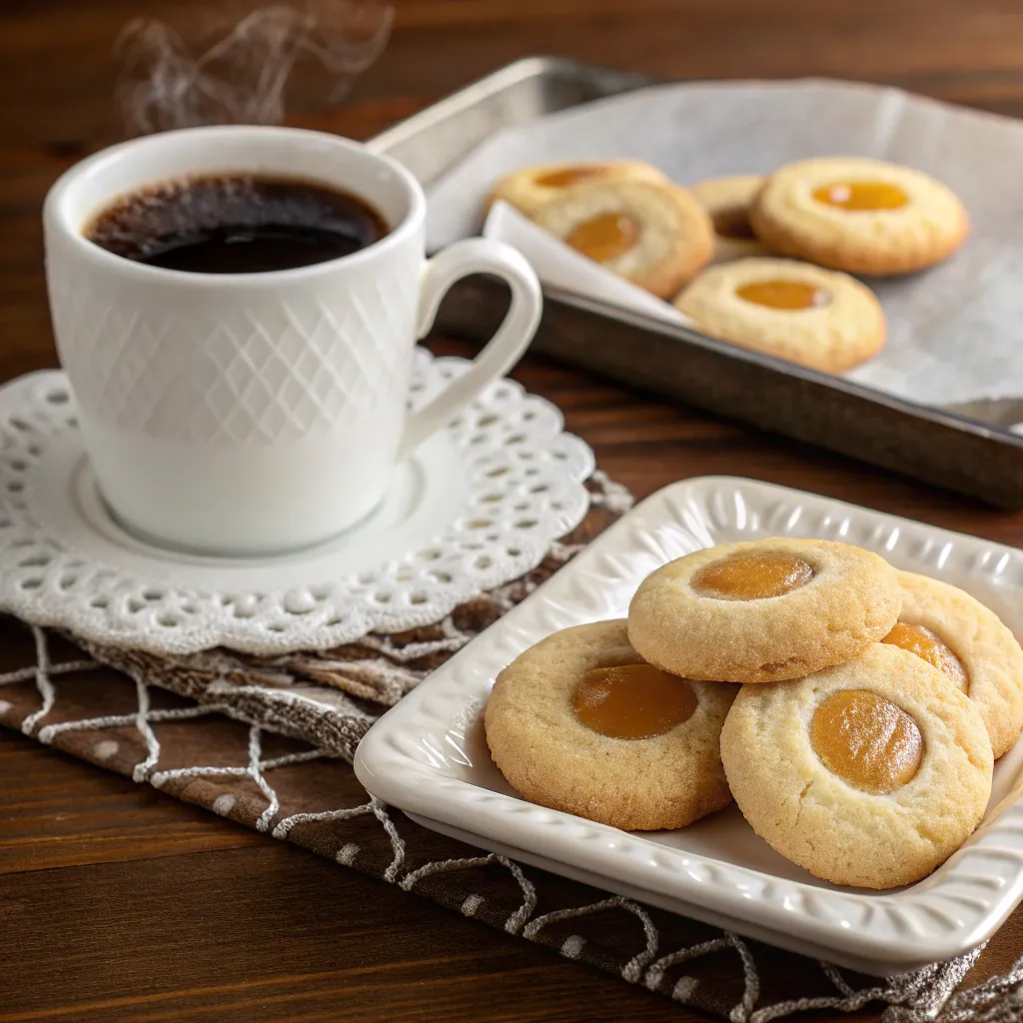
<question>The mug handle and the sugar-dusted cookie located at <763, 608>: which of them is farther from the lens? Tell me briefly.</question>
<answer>That would be the mug handle.</answer>
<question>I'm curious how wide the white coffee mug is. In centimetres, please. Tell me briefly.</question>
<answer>About 10.8 centimetres, judging by the image.</answer>
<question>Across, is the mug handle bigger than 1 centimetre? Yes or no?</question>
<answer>yes</answer>
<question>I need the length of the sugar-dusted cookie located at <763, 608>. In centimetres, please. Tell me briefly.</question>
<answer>Looks like 5.3 centimetres.</answer>
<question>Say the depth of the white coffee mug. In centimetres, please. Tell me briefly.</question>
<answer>That's 46.3 centimetres.</answer>
